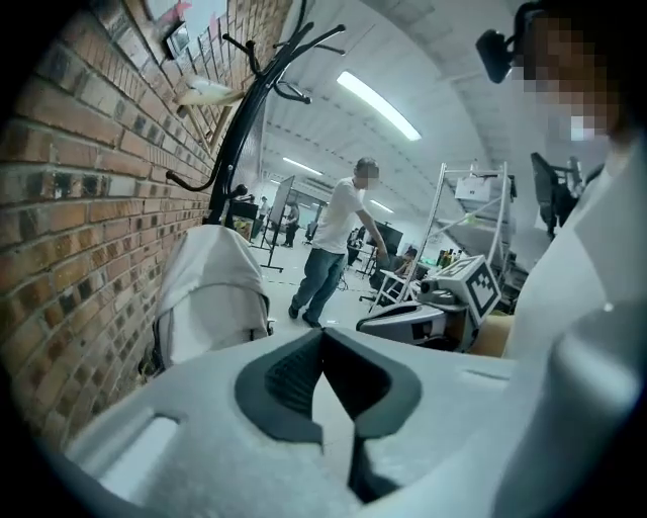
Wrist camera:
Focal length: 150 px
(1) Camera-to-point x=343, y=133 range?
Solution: 8.0 ft
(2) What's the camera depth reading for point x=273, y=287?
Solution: 6.8 ft
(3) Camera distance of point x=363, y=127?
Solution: 6.9 ft
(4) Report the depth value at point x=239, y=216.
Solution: 6.7 ft
